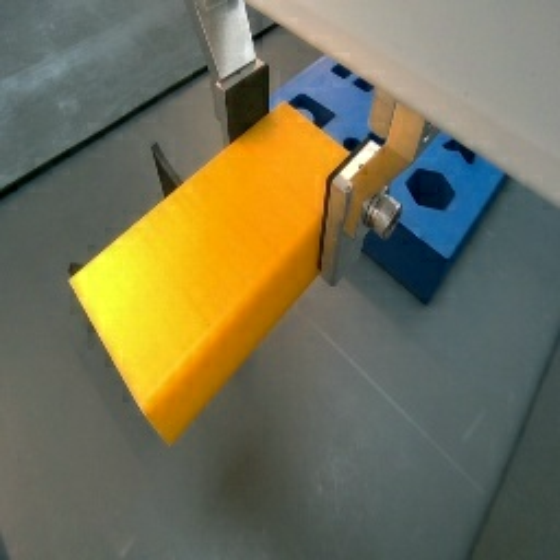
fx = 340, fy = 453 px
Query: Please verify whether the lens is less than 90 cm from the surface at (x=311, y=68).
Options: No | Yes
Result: Yes
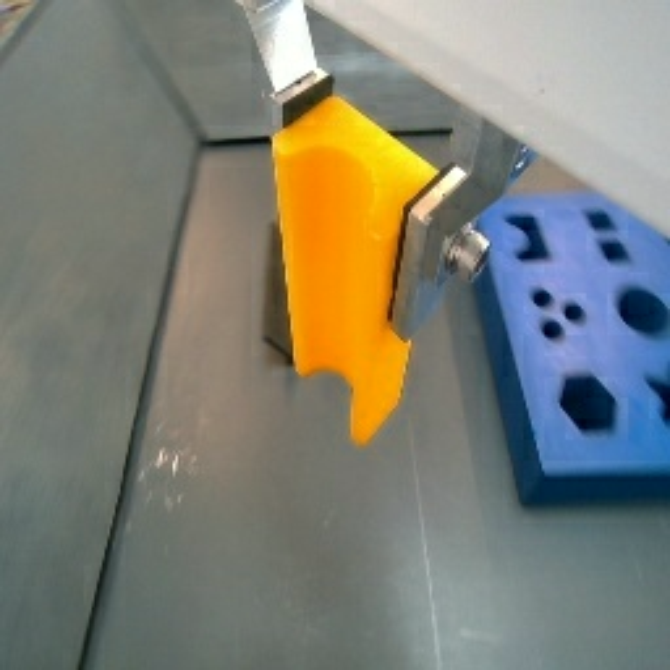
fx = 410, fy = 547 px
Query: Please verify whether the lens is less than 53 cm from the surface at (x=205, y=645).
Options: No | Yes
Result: Yes
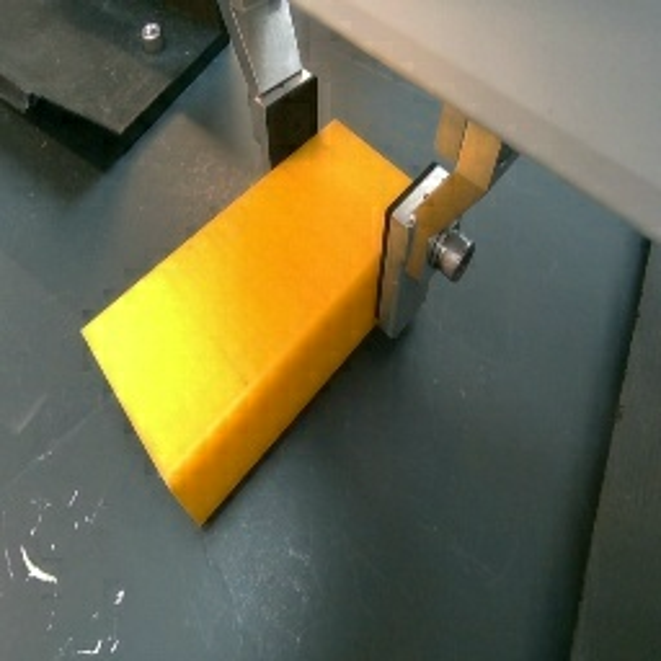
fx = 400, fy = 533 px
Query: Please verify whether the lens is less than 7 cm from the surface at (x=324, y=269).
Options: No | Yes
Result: No
